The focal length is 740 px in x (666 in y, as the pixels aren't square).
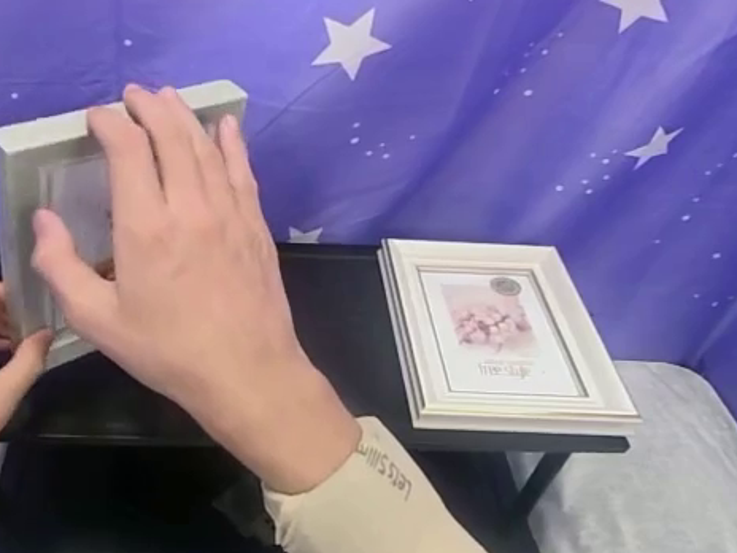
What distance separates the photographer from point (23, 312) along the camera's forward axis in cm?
40.4

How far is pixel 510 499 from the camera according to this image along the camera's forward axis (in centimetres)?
67.9

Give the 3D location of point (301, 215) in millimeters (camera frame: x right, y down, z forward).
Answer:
(-57, -57, 632)

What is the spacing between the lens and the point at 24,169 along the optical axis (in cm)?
33.4

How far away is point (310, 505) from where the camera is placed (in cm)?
32.2

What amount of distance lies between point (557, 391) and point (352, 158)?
24.7 cm

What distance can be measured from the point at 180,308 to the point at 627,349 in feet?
2.150

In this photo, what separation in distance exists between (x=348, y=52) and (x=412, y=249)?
0.190 m

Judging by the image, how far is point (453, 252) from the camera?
633 mm

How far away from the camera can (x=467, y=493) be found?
67.2cm

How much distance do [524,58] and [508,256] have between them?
0.173 metres

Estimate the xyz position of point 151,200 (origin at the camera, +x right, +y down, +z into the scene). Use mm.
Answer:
(-95, -37, 316)

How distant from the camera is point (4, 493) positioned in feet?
1.957

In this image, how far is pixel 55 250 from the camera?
0.321m

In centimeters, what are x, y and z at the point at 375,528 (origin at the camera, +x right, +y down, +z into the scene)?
(0.3, 12.4, 32.8)

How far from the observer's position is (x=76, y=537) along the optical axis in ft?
1.921
